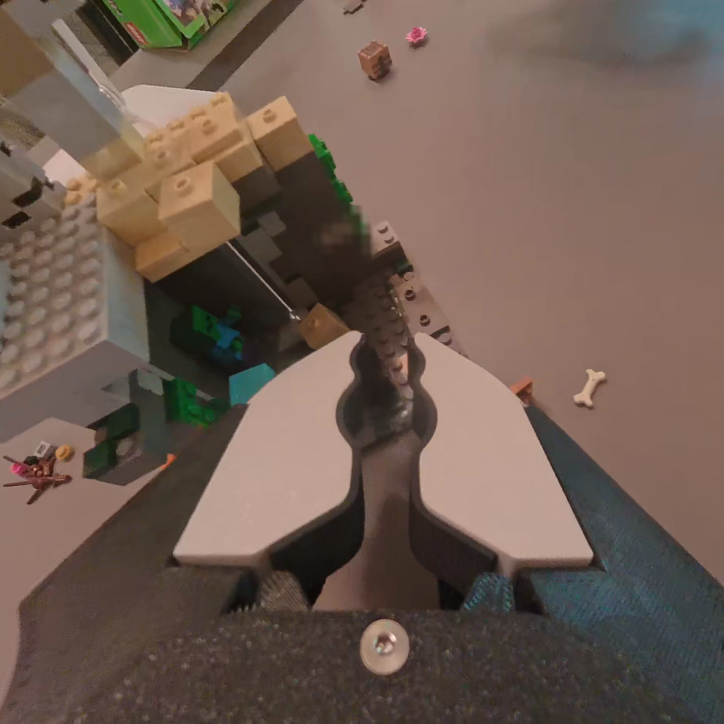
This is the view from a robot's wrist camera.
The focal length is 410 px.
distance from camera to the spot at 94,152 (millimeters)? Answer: It's roughly 128 millimeters from the lens.
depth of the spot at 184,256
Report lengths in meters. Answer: Its depth is about 0.131 meters.
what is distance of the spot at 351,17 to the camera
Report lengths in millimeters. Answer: The camera is 342 millimeters from the spot at 351,17.
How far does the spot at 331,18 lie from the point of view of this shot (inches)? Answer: I'd say 13.9 inches.
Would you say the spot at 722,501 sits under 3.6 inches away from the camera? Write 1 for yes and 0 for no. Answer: 0
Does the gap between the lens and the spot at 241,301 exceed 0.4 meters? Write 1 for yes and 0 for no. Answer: 0
